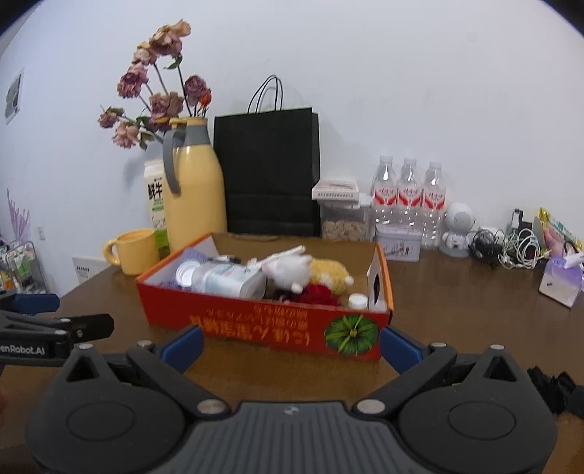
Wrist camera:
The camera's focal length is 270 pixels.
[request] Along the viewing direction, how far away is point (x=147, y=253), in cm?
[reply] 51.0
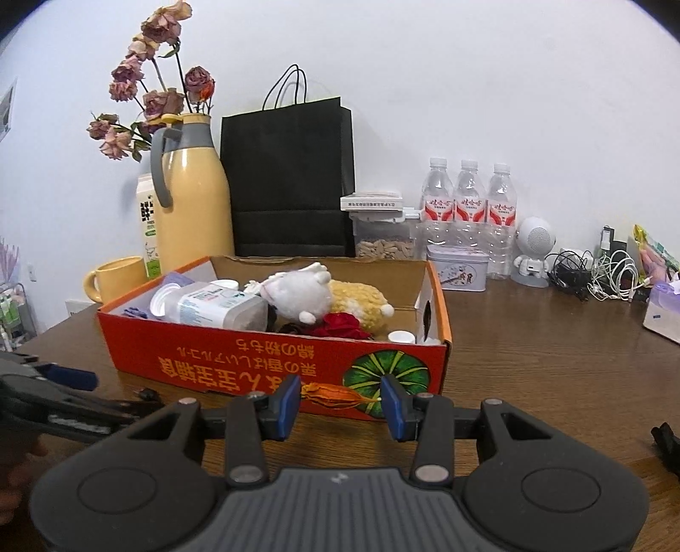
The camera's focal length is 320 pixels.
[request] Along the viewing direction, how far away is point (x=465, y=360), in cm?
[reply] 29.9
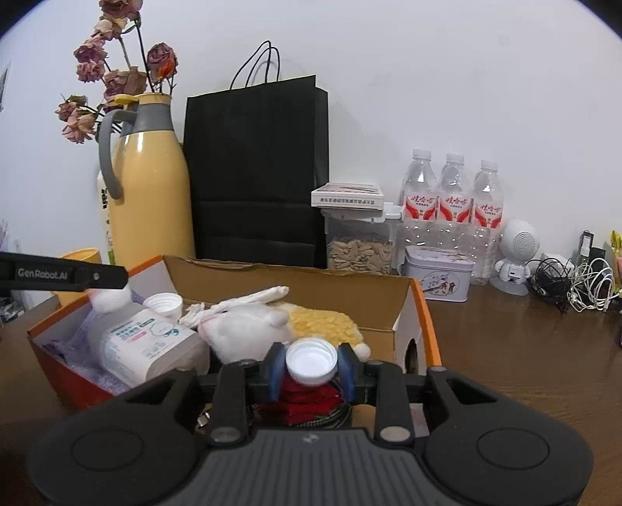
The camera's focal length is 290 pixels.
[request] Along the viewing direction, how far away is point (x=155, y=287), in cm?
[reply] 33.8
